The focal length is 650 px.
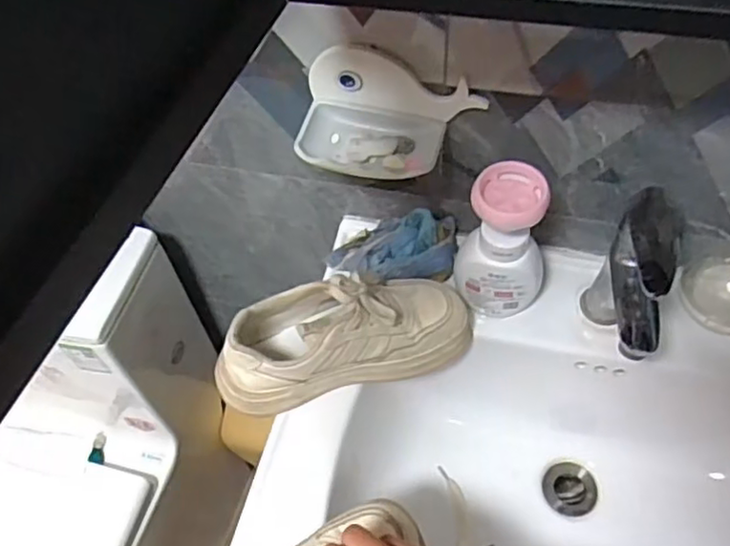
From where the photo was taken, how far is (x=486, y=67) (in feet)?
1.78

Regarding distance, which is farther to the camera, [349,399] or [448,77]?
[349,399]

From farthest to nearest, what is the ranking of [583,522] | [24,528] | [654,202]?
[24,528], [583,522], [654,202]

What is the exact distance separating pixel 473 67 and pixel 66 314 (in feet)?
1.33

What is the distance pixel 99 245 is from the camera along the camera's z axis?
0.861ft

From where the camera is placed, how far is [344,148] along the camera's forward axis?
1.947ft

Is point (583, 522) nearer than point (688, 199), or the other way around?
point (688, 199)

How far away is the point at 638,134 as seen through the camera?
56.0cm

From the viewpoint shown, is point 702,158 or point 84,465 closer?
point 702,158

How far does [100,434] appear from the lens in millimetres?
944

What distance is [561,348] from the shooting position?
663 mm

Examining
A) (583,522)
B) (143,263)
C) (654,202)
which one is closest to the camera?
(654,202)

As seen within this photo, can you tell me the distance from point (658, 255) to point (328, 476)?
337 mm

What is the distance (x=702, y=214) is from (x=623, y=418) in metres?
0.23

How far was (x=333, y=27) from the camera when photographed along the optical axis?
0.54 metres

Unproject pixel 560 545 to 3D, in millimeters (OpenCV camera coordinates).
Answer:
(205, 286, 684)

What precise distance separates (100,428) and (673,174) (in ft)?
2.67

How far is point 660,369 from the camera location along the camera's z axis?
0.66 metres

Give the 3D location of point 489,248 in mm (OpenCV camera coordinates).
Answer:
(114, -22, 598)

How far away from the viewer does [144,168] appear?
11.10 inches

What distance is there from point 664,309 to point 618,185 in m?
0.14

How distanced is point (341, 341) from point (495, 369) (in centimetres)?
26.3

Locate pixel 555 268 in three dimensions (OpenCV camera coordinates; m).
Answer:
(0.201, -0.005, 0.686)
